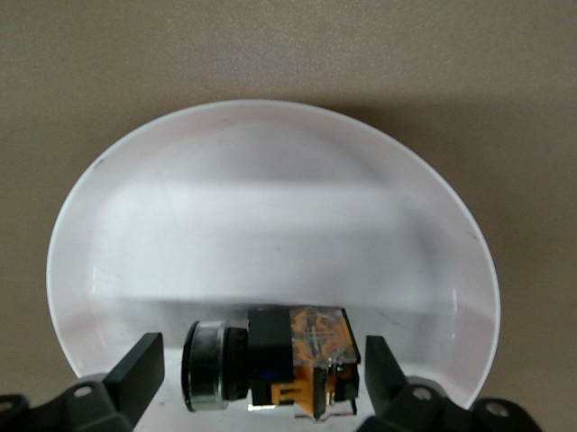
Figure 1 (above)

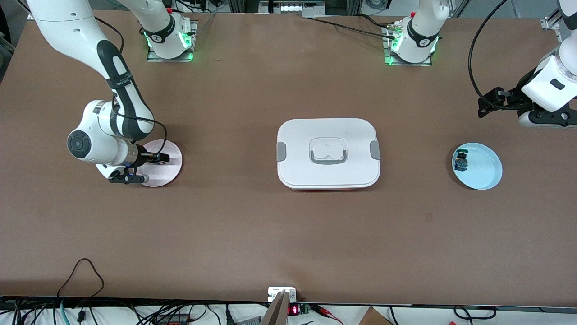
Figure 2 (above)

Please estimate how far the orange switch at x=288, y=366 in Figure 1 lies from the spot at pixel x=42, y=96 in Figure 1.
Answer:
Around 5.8 inches.
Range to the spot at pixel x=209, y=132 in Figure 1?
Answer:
Estimated at 5.2 inches.
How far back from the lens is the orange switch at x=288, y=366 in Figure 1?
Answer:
5.1 inches or so.
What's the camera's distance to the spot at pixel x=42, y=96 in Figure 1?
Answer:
I'd say 5.6 inches.
